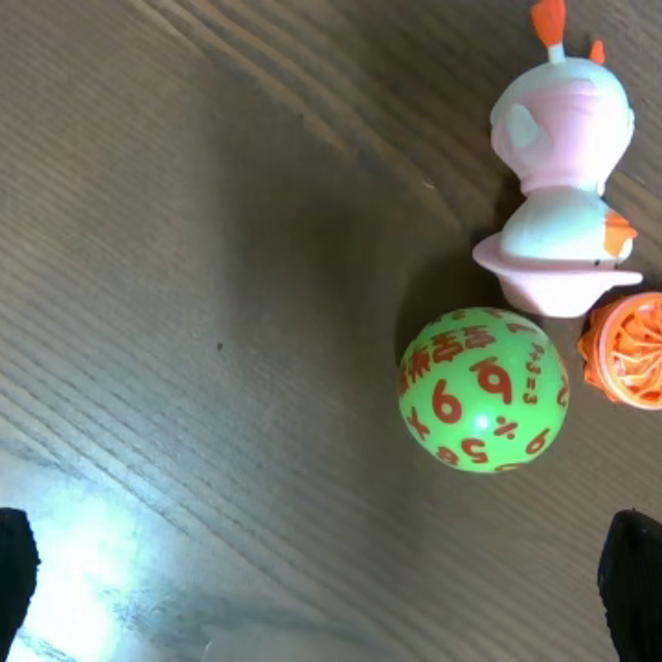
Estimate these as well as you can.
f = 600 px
Question: What gripper opening do I need for the green ball? Roughly is fine.
Answer: 6 centimeters

Question: Ranking the orange disc and the green ball by distance from the camera, which comes out farther?
Answer: the orange disc

